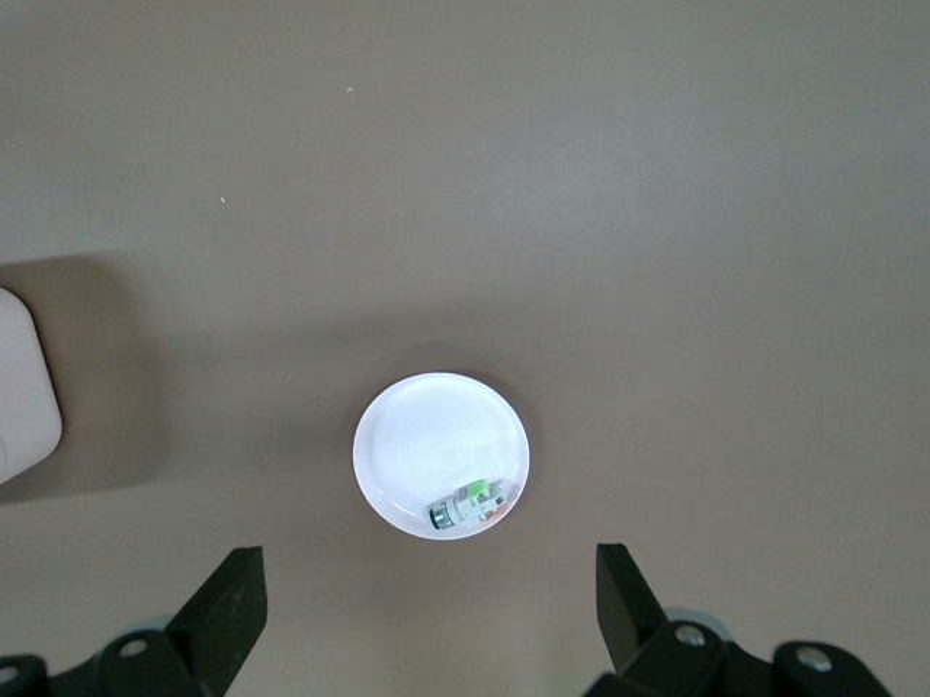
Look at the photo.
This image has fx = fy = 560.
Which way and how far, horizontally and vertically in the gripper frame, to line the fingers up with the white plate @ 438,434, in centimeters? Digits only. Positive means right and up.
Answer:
-2, -8
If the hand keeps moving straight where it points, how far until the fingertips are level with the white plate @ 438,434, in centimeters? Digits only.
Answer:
42
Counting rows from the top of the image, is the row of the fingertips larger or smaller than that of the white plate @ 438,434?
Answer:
larger
